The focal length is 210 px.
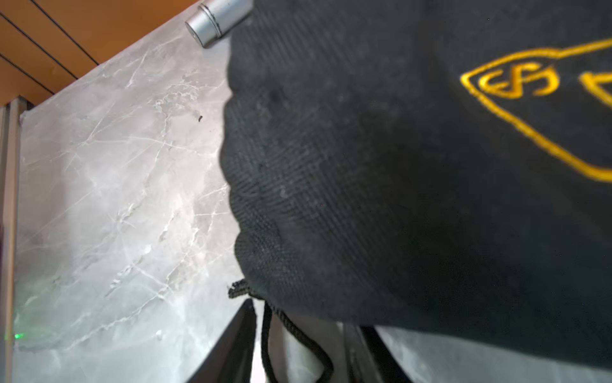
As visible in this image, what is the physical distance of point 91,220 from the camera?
0.164 metres

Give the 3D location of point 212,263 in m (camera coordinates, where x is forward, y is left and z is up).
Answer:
(0.127, 0.052, -0.042)

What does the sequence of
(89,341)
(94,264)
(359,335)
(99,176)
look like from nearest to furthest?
(359,335), (89,341), (94,264), (99,176)

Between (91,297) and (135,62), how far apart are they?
25.7 cm

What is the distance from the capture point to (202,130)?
0.596ft

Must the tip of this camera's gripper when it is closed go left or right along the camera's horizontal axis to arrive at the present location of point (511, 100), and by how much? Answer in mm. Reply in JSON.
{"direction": "right", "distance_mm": 75}

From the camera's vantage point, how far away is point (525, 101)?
2.98 inches

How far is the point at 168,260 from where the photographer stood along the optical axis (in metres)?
0.134

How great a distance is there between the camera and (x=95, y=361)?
11.7 centimetres

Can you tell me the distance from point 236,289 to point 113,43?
408 millimetres

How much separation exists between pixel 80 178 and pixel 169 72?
13.1 cm

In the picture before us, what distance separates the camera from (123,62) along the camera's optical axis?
10.71 inches

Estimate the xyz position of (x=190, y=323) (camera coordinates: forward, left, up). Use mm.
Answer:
(114, 58, -68)

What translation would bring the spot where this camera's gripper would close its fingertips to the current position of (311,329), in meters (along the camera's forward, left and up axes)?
(0.006, -0.005, -0.012)

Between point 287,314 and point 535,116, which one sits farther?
point 287,314

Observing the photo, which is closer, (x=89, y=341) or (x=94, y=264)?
(x=89, y=341)

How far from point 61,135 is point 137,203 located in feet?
0.522

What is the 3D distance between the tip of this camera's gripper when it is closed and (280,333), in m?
0.019

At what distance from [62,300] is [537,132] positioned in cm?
26.0

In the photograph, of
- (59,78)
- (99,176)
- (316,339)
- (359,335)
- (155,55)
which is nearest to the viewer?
(359,335)

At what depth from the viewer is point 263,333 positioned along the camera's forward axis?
102mm

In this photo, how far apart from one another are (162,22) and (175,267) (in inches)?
14.97

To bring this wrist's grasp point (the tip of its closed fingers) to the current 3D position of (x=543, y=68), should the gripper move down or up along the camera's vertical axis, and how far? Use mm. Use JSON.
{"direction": "up", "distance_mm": 88}

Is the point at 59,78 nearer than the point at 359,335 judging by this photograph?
No

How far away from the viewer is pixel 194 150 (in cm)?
17.3

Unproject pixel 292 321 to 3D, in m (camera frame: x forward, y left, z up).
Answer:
(0.104, 0.003, -0.061)

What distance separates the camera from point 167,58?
0.252 meters
